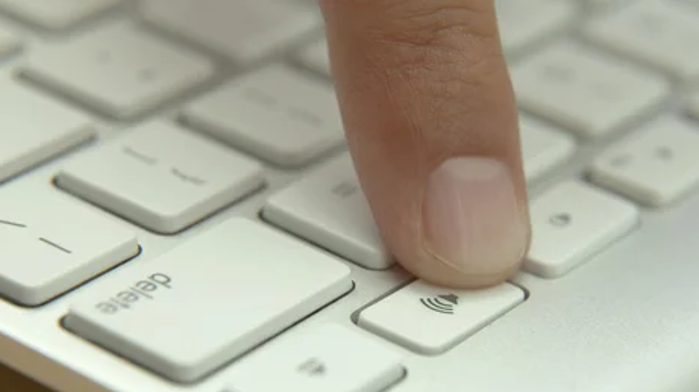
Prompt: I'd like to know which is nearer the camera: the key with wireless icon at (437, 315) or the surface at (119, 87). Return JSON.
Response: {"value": "key with wireless icon at (437, 315)"}

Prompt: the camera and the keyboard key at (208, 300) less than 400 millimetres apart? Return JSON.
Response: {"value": true}

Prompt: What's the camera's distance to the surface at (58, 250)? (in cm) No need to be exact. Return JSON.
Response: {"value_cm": 21}

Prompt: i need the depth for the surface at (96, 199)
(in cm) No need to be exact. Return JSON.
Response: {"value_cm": 22}

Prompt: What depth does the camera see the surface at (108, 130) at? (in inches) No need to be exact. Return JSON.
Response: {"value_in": 9}

